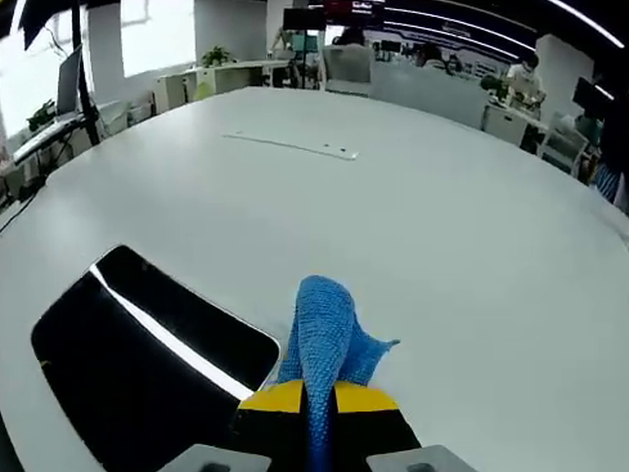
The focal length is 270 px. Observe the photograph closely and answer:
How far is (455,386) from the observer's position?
5.89 inches

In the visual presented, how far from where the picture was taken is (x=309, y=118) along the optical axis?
2.024 feet

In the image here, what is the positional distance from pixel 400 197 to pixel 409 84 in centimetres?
77.4

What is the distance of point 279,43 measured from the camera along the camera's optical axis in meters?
3.554

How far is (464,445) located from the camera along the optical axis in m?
0.114

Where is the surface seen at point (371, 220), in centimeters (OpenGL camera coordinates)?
(6.2, 1.8, -29.6)

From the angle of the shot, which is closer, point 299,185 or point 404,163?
point 299,185

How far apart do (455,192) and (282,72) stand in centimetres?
415.2

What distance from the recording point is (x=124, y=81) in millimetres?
3204

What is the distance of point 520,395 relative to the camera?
136 mm

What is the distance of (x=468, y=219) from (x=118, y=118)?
15.721 feet

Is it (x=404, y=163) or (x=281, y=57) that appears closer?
(x=404, y=163)

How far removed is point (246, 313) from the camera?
0.638 feet

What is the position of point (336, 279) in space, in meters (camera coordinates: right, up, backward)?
(0.019, -0.037, -0.225)

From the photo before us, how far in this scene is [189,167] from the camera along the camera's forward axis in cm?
39.8

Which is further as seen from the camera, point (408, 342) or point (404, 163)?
point (404, 163)

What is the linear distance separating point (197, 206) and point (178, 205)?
2.9 centimetres

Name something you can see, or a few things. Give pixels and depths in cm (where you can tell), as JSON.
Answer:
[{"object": "thin strip", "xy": [288, 145], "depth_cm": 47.0}, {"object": "mirror", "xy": [140, 360]}, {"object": "blue cleaning cloth", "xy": [326, 335], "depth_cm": 10.9}]
